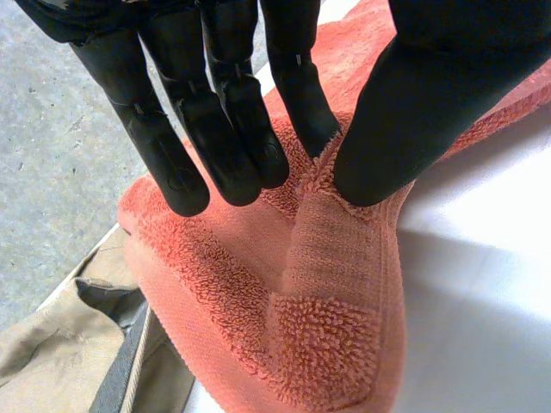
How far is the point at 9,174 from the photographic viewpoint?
0.473m

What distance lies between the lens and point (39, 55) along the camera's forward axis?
0.476 meters

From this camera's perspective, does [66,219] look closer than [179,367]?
No

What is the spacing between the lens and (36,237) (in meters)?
0.497

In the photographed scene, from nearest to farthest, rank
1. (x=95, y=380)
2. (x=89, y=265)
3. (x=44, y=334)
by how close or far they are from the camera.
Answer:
(x=95, y=380)
(x=44, y=334)
(x=89, y=265)

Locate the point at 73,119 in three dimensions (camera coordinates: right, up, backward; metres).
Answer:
(-0.306, 0.136, -0.506)

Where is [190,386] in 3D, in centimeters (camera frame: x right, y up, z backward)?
(-3.9, -8.1, -15.3)

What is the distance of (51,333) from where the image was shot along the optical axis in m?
0.218

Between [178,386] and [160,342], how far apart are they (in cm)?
2.1

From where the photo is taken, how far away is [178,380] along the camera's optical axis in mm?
152

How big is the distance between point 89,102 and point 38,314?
0.403m

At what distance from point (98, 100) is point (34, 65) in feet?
0.290

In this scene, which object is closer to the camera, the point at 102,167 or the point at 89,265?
the point at 89,265

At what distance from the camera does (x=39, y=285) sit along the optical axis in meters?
0.505

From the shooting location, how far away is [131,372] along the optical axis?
12.4 cm

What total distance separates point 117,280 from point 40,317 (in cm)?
4.9

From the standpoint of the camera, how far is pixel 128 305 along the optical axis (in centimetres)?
22.6
